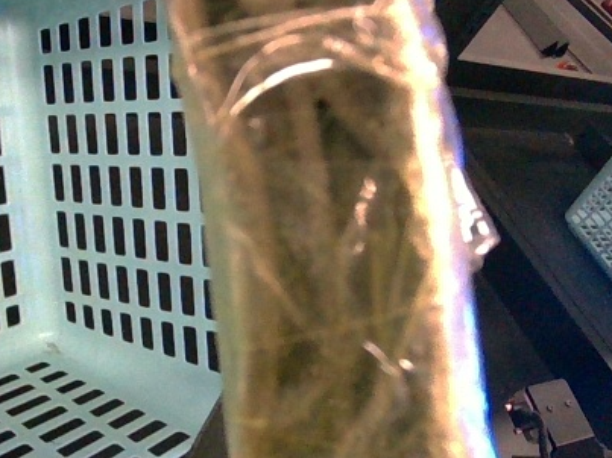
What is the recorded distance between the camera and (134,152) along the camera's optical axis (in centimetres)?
28.9

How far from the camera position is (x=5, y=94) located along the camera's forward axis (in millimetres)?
307

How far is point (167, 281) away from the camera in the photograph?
0.295 metres

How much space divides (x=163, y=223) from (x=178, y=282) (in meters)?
0.030

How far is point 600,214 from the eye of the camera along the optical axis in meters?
1.027

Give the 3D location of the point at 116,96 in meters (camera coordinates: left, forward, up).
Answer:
(0.092, 0.285, 0.064)

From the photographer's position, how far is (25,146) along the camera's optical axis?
0.315 metres

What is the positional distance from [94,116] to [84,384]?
5.66 inches

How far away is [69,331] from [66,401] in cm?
5.1

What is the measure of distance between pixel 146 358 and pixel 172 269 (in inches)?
2.26

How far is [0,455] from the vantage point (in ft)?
0.848

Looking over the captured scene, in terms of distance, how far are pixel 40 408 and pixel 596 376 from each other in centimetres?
80.0

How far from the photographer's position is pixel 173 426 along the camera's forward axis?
28.6cm

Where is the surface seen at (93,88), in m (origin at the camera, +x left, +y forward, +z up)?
(0.107, 0.296, 0.071)

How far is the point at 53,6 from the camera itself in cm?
28.8

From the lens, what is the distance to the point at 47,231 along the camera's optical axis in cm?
32.9

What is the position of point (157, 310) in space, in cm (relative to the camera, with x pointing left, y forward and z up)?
(7.6, 30.2, -4.1)

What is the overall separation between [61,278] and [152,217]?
8.6 centimetres
